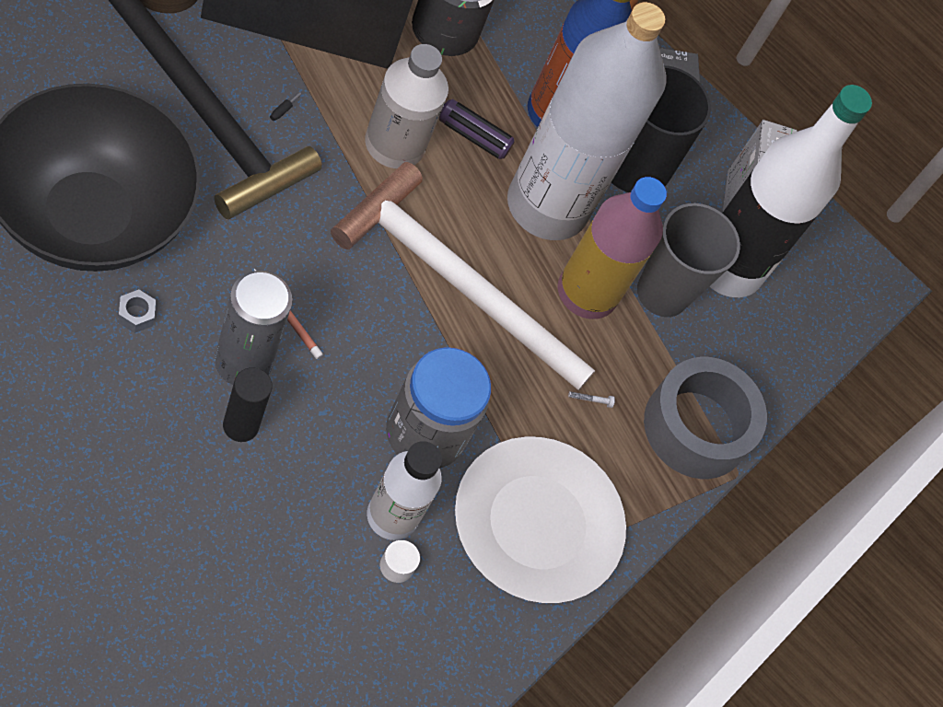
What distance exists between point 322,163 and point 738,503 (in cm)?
113.0

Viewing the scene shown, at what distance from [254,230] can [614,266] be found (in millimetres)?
349

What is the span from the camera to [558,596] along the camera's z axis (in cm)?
153.8

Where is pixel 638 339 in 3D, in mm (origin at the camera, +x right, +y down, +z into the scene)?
(166, -14, 1698)

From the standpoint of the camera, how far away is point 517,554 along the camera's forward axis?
5.111 feet

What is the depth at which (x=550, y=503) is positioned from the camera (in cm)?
158.9

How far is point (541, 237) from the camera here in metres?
1.72

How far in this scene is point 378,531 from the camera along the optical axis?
1534 millimetres

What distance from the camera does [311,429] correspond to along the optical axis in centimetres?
157.0

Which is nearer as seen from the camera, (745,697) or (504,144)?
(504,144)

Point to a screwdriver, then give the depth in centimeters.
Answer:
(476, 129), 173.4 centimeters

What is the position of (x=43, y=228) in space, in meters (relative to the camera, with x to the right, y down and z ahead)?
(-0.398, -0.116, 1.589)

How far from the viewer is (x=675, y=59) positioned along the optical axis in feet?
6.04

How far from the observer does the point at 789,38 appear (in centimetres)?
304.6

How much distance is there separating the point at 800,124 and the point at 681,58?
1174 mm

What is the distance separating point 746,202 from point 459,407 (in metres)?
0.37

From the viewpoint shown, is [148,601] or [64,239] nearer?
[148,601]
